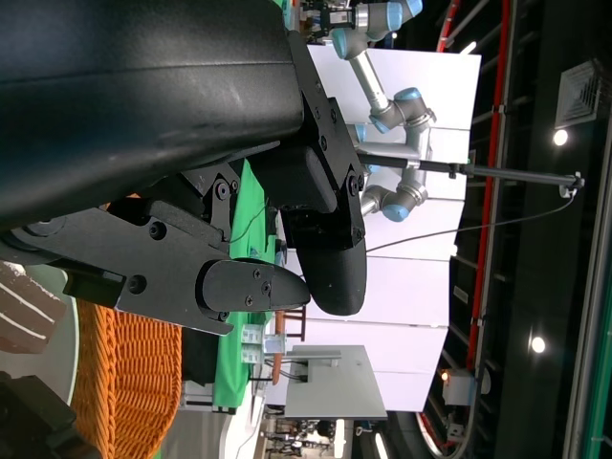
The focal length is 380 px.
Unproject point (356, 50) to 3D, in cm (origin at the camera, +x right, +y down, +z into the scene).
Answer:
(18.0, -73.7, 152.1)

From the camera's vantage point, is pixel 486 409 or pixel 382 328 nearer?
pixel 382 328

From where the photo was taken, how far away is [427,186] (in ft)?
6.976

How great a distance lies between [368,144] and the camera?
163.6 centimetres

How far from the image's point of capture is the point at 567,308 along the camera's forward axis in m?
3.364

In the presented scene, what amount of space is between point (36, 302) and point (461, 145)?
2.181 m

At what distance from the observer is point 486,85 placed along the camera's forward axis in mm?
5147

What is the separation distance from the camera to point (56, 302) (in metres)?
0.233

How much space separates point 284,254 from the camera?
1.952 meters

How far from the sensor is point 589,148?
3.098 meters

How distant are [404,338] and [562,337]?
82.32 inches

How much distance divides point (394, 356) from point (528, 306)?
2.377 m

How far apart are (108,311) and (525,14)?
214.67 inches

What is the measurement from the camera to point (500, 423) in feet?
14.006

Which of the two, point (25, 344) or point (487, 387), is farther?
point (487, 387)

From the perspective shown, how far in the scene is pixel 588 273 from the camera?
284.8 cm

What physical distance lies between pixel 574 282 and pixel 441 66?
2502mm

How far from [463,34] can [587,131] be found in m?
3.362

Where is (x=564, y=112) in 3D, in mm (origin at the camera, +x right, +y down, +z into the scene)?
(2283, -1069, 3338)

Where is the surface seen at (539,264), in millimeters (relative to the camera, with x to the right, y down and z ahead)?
(2318, 346, 3774)

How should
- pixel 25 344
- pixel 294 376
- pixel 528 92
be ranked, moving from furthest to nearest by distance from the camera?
pixel 528 92 > pixel 294 376 > pixel 25 344

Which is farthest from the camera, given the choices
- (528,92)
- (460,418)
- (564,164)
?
(460,418)

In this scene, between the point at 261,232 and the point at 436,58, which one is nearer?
the point at 261,232
